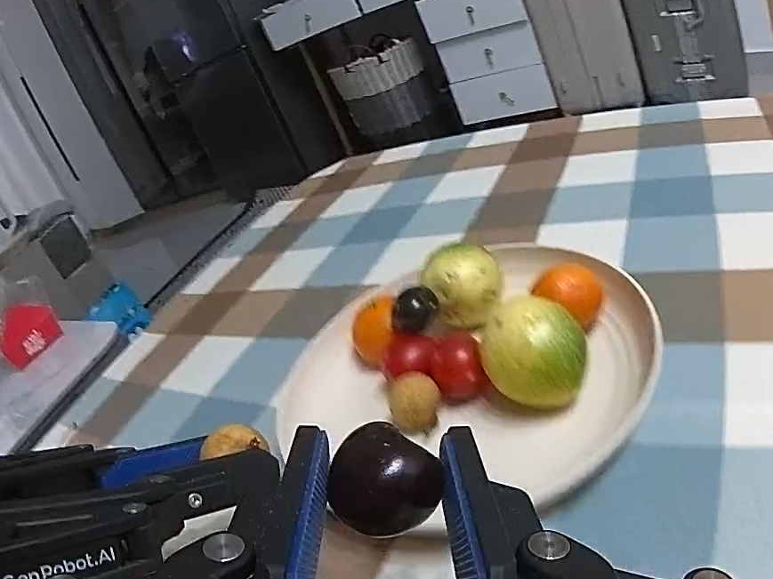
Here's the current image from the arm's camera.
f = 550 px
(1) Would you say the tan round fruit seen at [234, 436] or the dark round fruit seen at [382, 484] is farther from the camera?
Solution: The tan round fruit
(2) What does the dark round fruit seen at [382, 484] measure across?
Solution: 1.0 inches
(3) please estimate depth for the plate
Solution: 9.0 inches
